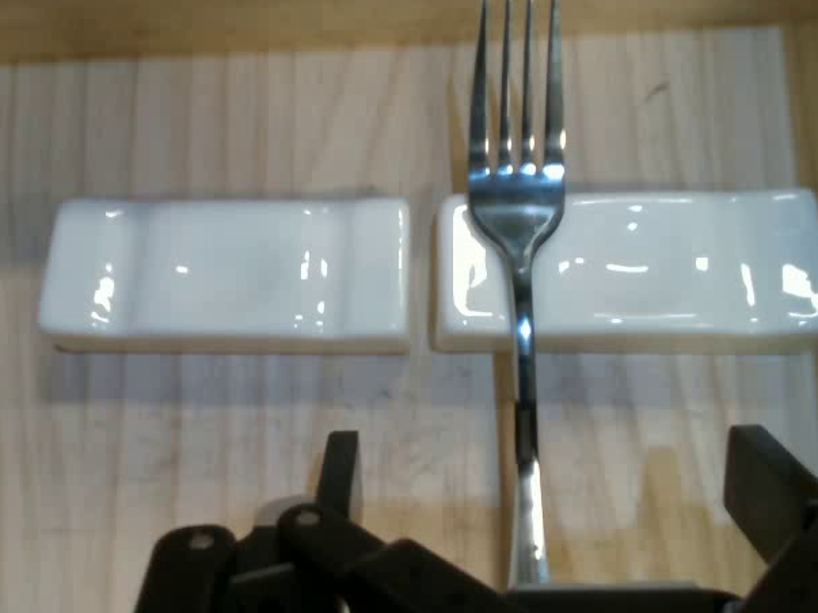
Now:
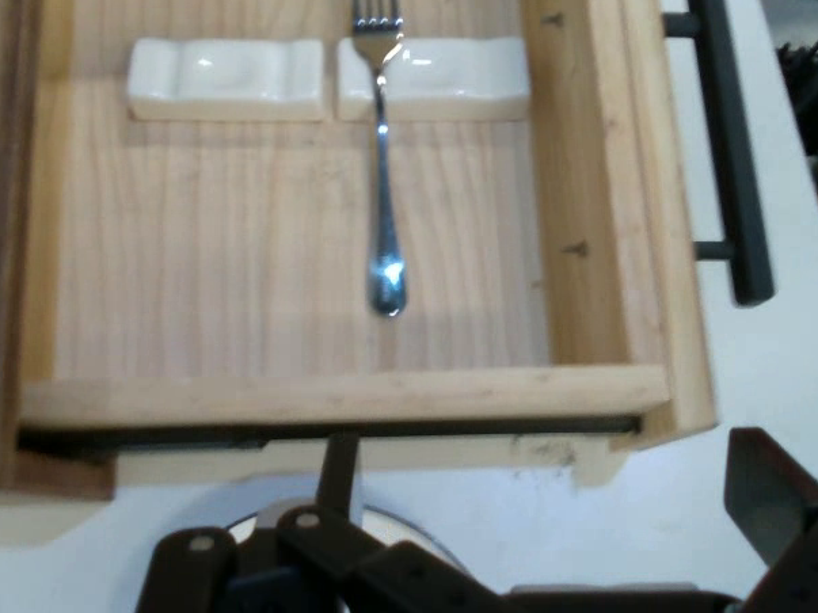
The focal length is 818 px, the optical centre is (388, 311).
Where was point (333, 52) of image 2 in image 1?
[428, 214]
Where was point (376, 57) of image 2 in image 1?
[514, 245]
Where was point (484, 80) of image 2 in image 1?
[735, 291]
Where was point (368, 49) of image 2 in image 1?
[498, 227]
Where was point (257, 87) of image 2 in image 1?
[284, 304]
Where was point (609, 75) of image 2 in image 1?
out of view
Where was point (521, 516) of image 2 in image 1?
out of view
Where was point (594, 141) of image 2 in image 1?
out of view
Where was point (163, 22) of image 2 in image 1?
[118, 156]
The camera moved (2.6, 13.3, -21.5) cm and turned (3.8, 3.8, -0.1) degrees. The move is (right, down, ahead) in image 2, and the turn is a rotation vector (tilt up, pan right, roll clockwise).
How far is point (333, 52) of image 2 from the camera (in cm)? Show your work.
Match in image 1: (428, 214)
Lens distortion: small
Corrected for the turn = (428, 214) rotated by (-3.8, -3.8, 0.1) degrees = (374, 269)
Parallax in y = 269 - 52 = 217 px
Pixels from centre = 269 - 311 = -42 px
Depth = (focal length * move down - pixels from centre * move ahead) / parallax = (818 * 13.3 - (-42) * (-21.5)) / 217 = (10879.4 - 903) / 217 = 9976.4 / 217 = 46.0 cm
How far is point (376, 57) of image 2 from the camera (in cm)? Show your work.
Match in image 1: (514, 245)
Lens distortion: small
Corrected for the turn = (514, 245) rotated by (-3.8, -3.8, 0.1) degrees = (459, 300)
Parallax in y = 300 - 57 = 243 px
Pixels from centre = 300 - 311 = -11 px
Depth = (focal length * move down - pixels from centre * move ahead) / parallax = (818 * 13.3 - (-11) * (-21.5)) / 243 = (10879.4 - 236.5) / 243 = 10642.9 / 243 = 43.8 cm
